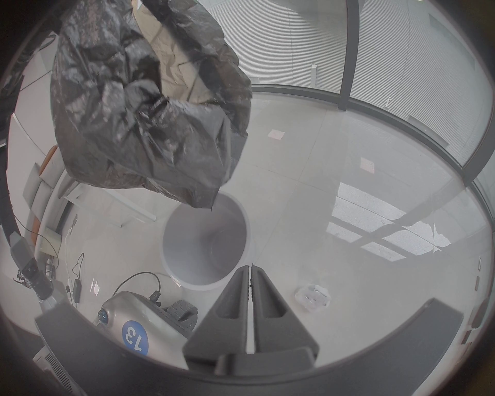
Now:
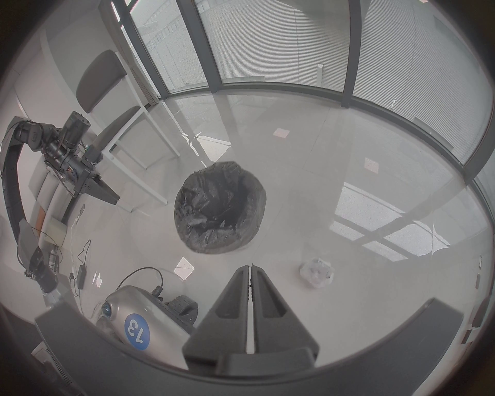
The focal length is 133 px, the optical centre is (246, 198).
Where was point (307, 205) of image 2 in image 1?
[304, 222]
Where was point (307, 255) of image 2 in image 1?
[303, 277]
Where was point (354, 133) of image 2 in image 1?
[353, 138]
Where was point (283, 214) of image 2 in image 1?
[278, 233]
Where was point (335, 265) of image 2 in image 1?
[333, 287]
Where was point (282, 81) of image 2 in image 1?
[276, 83]
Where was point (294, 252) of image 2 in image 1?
[290, 274]
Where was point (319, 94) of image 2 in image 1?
[315, 96]
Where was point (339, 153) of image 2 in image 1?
[337, 161]
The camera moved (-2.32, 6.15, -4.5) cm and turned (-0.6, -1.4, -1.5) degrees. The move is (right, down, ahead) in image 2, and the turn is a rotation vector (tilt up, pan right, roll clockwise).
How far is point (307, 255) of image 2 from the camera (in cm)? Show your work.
Same point in image 1: (303, 277)
Lens distortion: too large to triangulate
Depth ~ 42.2 cm
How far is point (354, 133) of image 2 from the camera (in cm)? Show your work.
Same point in image 1: (353, 138)
Lens distortion: too large to triangulate
Depth ~ 63.3 cm
